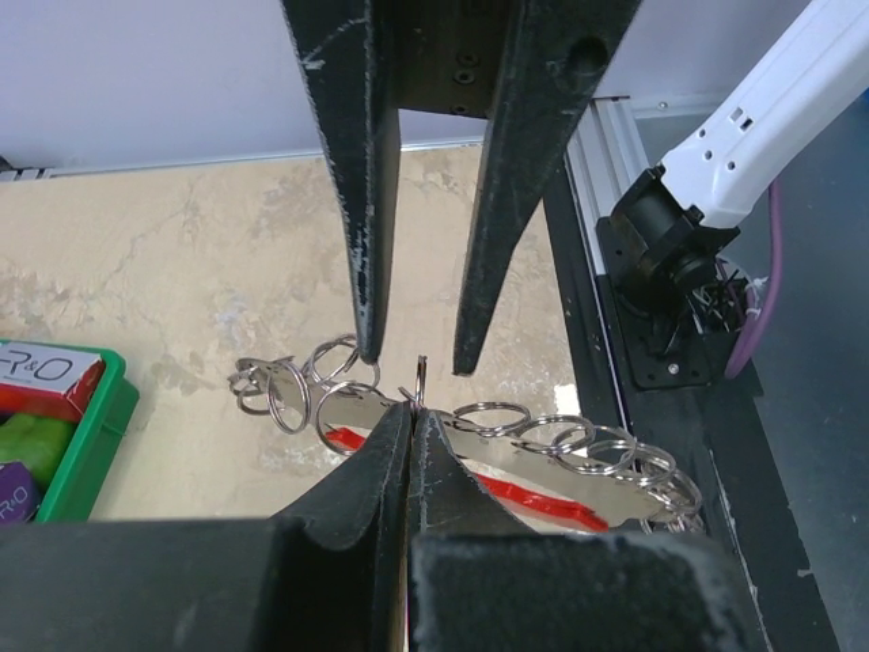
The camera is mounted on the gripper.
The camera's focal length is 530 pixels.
Lateral shift needed to align the end effector with the green tray at (74, 489)? [inches] A rough figure will do. Say it as you would aloud.
=> Left: twelve inches
Project the fingertip-to-green tray at (74, 489) vector onto the approach axis: how long is it? [inches] A rough figure will do. Say it as you would aloud.
=> Four inches
